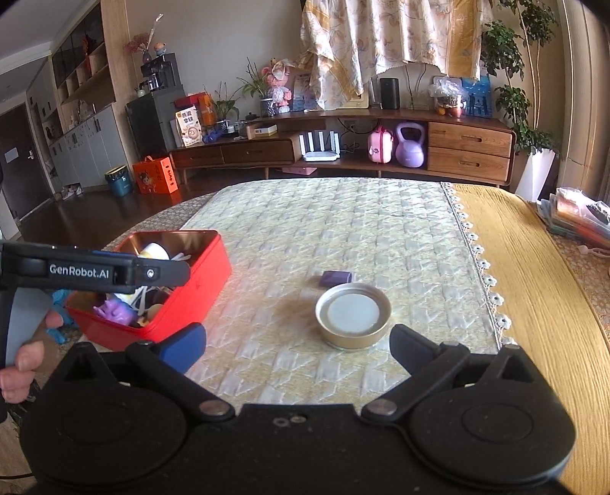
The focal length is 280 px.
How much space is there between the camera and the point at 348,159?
5.692 feet

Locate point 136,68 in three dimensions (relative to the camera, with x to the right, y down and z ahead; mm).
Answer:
(-1637, -1922, 2016)

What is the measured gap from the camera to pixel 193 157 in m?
2.066

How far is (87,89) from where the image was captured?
7.365 ft

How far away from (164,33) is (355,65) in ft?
6.006

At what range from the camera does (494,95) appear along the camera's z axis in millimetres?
1212

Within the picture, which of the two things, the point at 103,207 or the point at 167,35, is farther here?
the point at 103,207

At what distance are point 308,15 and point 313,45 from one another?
218 millimetres

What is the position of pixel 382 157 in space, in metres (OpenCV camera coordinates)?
(0.488, -0.606, 1.549)

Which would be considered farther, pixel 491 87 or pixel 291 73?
pixel 291 73

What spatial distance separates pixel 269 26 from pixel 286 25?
137 mm

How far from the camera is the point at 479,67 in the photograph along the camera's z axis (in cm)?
106.6

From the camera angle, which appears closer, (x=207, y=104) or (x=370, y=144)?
(x=370, y=144)

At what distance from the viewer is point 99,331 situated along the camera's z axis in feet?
0.879

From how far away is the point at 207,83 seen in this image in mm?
1961

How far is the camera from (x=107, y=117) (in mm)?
2164

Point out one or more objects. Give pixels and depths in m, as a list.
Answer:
- small purple block [335,278]: 0.333 m
- round metal jar lid [353,315]: 0.275 m
- yellow cloth [533,289]: 0.276 m
- red tin box [198,281]: 0.313 m

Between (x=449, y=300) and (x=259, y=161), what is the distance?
179.8 cm
